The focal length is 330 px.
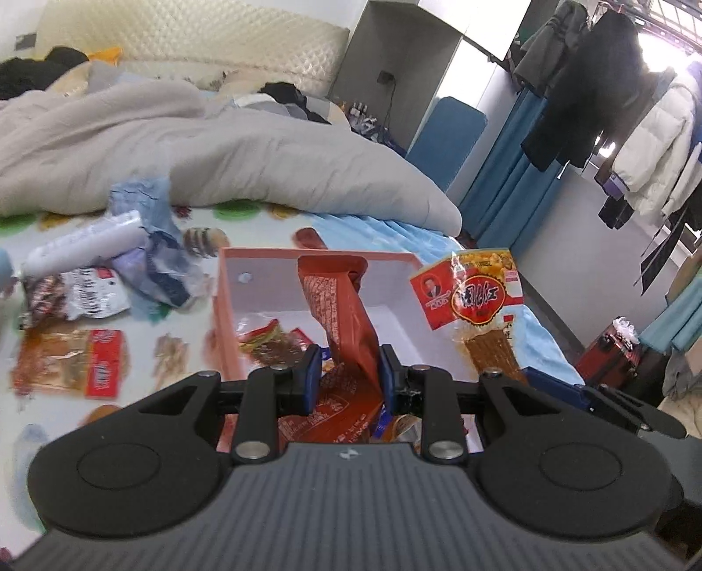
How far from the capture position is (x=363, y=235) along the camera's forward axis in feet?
2.47

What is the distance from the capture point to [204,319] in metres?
0.43

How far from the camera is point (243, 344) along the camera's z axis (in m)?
0.42

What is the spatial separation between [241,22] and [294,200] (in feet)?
4.50

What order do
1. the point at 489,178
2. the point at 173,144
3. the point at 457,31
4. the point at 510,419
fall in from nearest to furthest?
the point at 510,419, the point at 173,144, the point at 457,31, the point at 489,178

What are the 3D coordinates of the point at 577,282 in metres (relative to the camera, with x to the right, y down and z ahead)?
(1.522, 0.035, 1.843)

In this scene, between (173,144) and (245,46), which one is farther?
(245,46)

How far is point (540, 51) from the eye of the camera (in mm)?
988

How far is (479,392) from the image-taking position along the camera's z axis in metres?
0.09

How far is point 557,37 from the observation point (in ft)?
3.02

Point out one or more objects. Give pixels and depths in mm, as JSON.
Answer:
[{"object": "printed sheet", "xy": [184, 316], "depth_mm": 419}, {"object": "dark red pack", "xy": [340, 316], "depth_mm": 150}, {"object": "pink box", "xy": [226, 316], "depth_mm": 327}]

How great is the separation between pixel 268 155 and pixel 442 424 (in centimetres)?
69.7

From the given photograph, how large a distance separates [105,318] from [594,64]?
1.59m

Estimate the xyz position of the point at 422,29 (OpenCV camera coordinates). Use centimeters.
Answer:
(43.1, -152.0, 155.5)

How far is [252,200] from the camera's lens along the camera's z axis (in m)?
0.71

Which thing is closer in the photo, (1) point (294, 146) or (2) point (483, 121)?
(1) point (294, 146)

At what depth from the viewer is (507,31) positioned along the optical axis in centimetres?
139.5

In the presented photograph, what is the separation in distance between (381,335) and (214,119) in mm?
731
